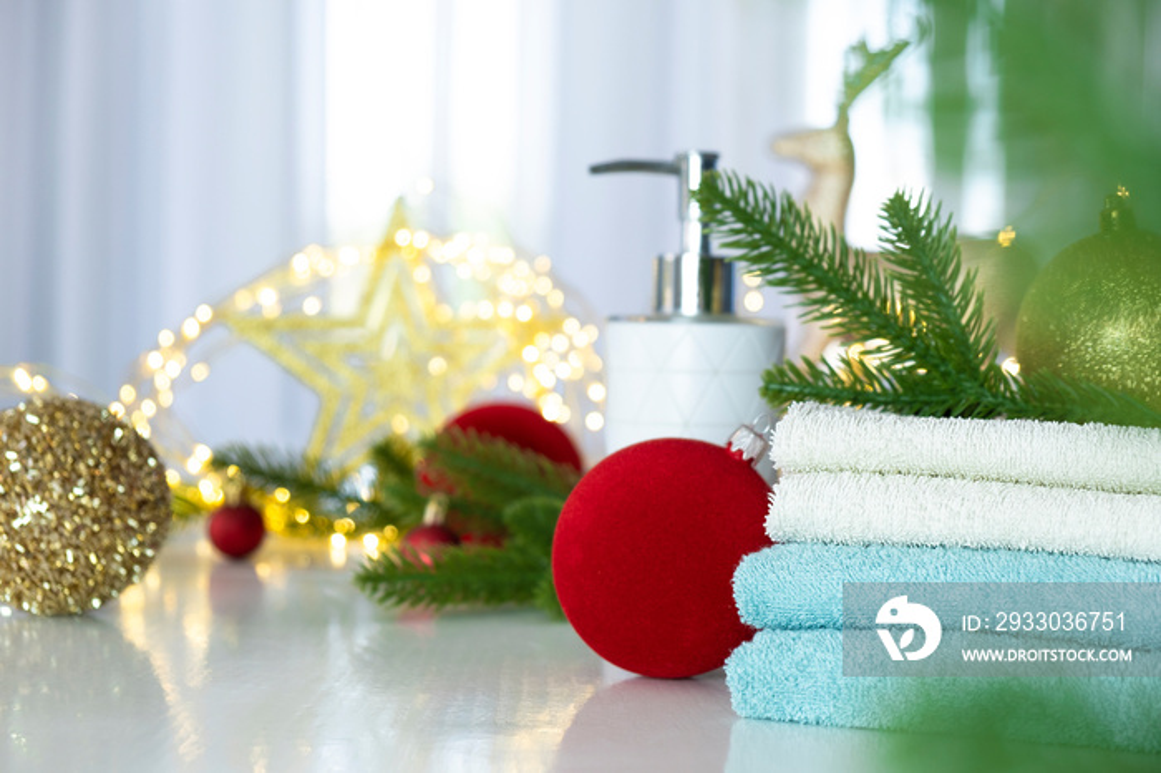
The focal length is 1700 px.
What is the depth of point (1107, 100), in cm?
38.1
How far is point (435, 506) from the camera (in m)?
0.788
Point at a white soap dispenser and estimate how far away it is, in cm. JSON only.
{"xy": [685, 337], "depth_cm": 69.2}
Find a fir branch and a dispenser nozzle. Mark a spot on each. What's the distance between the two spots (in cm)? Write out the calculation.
Fir branch: at (818, 272), depth: about 62.6 cm
Dispenser nozzle: at (695, 256), depth: about 70.9 cm
Gap in the image plane: about 4.1 cm
Depth gap = 70.9 - 62.6 = 8.3 cm
Straight-line distance = sqrt(gap in the image plane^2 + depth gap^2) = sqrt(4.1^2 + 8.3^2) = 9.3 cm
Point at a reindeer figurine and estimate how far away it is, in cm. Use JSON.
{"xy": [835, 160], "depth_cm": 76.1}
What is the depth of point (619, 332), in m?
0.709
